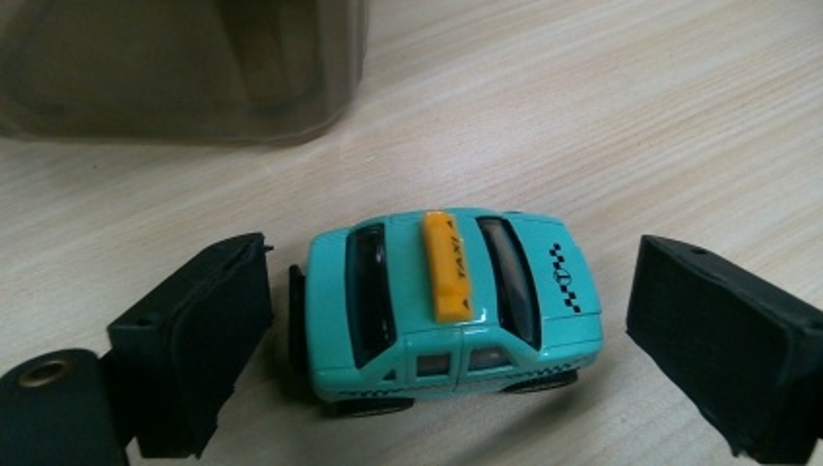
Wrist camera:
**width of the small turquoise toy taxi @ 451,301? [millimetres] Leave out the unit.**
37

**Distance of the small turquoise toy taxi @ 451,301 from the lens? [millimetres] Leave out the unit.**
72

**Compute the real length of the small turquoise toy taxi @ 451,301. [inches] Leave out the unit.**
2.5

